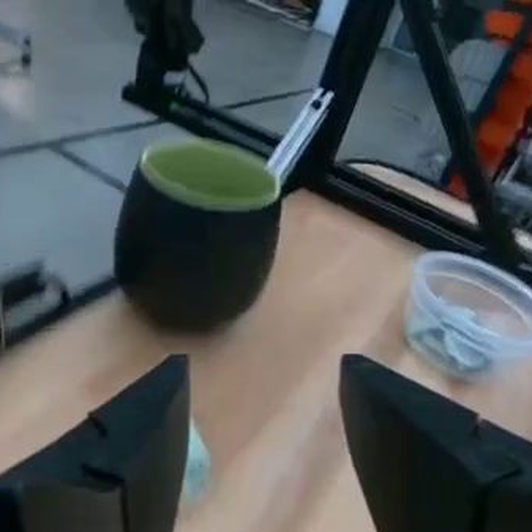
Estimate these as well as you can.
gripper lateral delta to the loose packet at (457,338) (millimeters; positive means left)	-163
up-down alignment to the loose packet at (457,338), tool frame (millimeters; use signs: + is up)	-106
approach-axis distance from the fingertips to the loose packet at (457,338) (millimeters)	233
